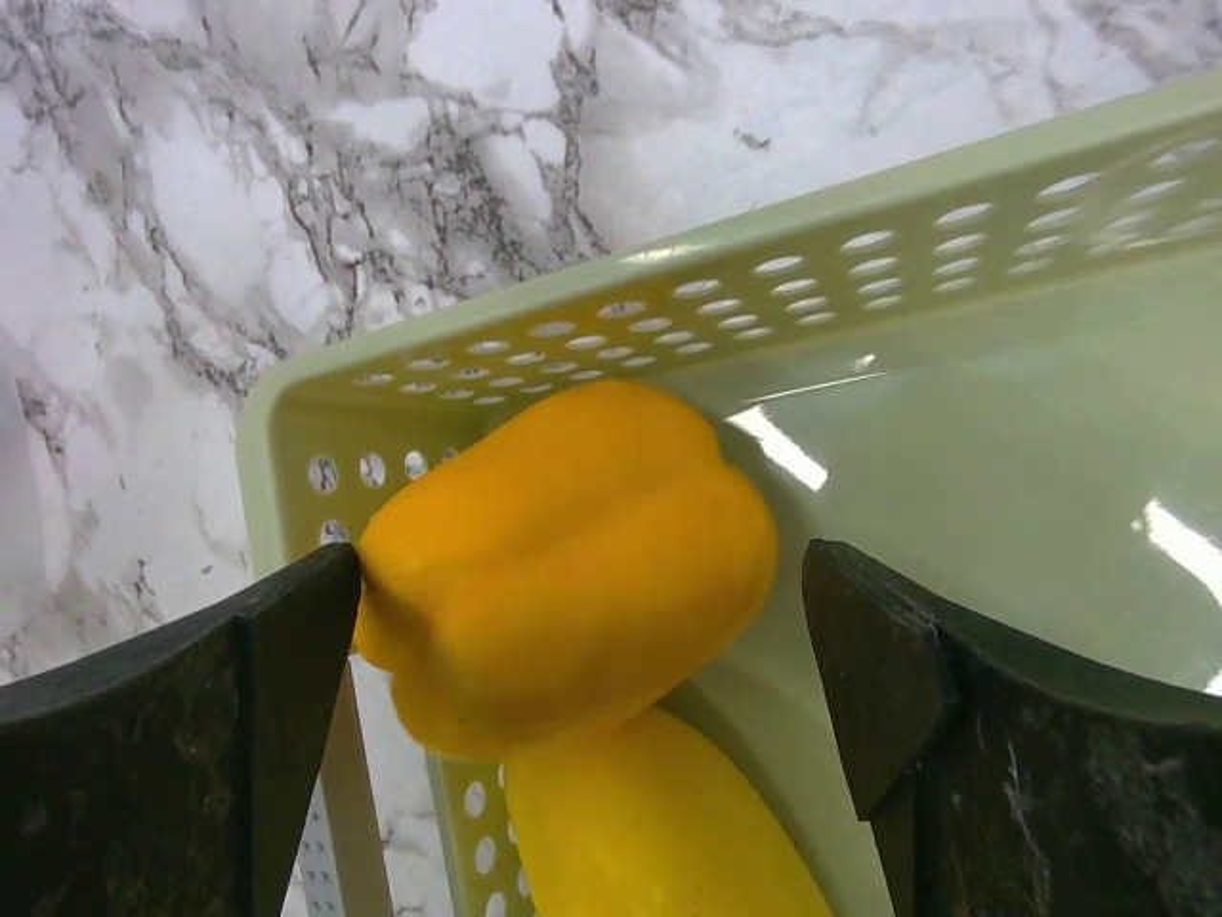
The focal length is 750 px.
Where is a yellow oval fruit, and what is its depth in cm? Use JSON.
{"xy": [638, 822], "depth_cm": 16.1}
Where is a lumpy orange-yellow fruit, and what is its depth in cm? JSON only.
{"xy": [558, 574], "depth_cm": 13.9}
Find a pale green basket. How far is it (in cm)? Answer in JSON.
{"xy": [961, 348], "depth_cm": 17.7}
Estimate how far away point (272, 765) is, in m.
0.109
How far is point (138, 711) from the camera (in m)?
0.078
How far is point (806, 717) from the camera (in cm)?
19.5
